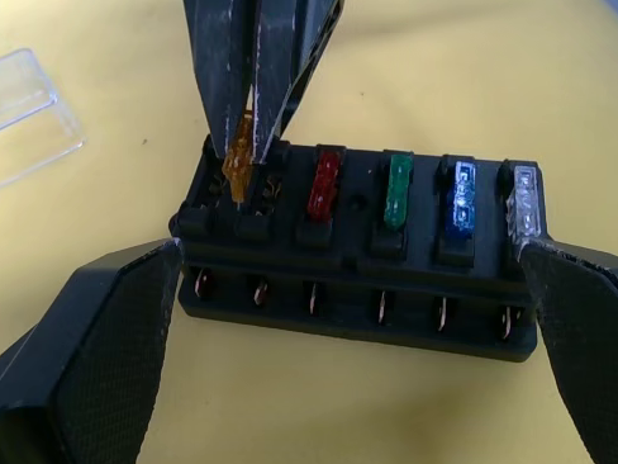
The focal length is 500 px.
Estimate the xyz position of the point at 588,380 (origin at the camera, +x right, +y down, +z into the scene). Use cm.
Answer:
(4.4, 2.3, 7.9)

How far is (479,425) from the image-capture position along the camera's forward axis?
0.122m

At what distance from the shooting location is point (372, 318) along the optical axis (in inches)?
5.02

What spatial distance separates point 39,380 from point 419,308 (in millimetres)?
91

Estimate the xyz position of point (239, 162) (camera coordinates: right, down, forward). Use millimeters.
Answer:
(-16, -16, 112)

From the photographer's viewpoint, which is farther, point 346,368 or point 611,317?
point 346,368

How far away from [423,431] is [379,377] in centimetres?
1.7

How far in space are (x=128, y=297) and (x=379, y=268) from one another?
0.196ft

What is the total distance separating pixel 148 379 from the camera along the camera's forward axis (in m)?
0.083

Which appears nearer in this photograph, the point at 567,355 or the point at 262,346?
the point at 567,355

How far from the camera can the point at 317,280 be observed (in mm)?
122

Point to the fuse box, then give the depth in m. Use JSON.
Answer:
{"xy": [359, 246], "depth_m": 0.118}

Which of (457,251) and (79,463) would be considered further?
(457,251)

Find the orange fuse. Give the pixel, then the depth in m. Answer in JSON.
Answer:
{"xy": [237, 166], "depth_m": 0.112}

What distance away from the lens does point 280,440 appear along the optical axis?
0.123 m

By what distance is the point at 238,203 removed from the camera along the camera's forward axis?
0.122m

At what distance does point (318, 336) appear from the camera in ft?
0.455

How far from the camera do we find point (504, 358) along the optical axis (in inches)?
4.95

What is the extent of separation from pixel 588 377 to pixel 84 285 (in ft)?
0.256
